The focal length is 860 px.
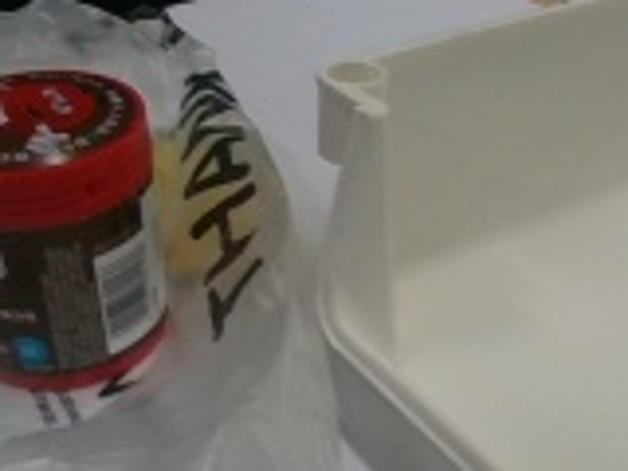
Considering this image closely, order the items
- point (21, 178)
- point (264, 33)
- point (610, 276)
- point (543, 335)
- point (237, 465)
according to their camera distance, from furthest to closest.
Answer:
point (264, 33) → point (610, 276) → point (543, 335) → point (21, 178) → point (237, 465)

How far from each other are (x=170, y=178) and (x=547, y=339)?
13.3 centimetres

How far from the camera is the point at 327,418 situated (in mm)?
189

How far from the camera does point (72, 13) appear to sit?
1.142 feet

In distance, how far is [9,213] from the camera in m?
0.210

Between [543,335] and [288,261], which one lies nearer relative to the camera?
[288,261]

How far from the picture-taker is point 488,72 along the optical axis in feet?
0.902

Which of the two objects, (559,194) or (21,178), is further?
(559,194)

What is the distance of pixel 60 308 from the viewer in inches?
9.00

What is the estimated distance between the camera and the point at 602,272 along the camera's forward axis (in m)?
0.298

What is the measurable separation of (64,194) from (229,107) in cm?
9.4

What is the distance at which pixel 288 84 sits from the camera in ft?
1.391

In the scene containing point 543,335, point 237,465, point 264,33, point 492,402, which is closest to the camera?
point 237,465

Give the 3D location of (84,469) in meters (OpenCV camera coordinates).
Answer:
(-0.051, 0.052, 0.182)

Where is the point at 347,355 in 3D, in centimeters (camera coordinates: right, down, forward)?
(0.9, 3.2, 22.7)

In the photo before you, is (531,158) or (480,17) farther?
(480,17)

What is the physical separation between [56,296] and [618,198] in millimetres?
216

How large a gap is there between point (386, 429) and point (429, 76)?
0.107 m

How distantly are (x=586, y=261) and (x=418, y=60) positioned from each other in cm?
9.9

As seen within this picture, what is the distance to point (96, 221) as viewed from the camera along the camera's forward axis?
22.1 cm

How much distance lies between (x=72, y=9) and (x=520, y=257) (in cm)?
20.2

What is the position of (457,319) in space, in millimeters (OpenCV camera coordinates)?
(45, 27, 274)

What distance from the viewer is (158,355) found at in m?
0.258
